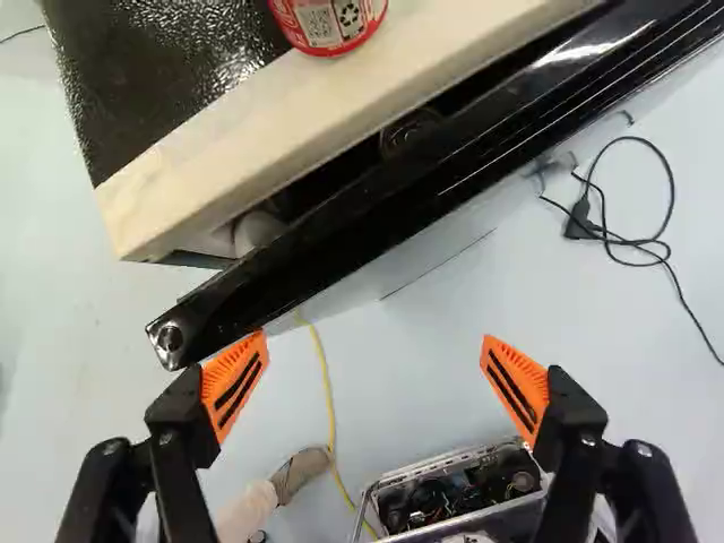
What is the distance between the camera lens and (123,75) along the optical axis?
16.5 centimetres

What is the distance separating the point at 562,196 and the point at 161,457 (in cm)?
108.6

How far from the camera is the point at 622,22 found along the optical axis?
0.125m

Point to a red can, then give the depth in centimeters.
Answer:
[328, 23], 11.8 centimeters

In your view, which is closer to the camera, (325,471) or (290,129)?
(290,129)

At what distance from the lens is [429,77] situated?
0.137 metres

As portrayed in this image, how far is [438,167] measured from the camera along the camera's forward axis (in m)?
0.143

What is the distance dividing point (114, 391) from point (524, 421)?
1.514m

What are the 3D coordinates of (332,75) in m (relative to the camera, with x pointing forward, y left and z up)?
(0.140, 0.021, 0.111)

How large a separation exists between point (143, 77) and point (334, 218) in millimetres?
153

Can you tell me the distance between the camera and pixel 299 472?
2.876 ft

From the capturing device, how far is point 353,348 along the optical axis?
931 millimetres

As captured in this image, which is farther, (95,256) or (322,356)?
(95,256)

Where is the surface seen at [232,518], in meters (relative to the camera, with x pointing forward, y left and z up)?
(0.702, 0.369, -0.614)

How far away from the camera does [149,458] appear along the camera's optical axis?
102mm

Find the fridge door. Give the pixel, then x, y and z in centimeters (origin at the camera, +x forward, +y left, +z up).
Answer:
[328,243], at (15.5, 2.5, 2.4)

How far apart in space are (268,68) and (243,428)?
114.0cm

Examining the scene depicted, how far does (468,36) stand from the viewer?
0.129 m

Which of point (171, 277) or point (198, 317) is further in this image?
point (171, 277)
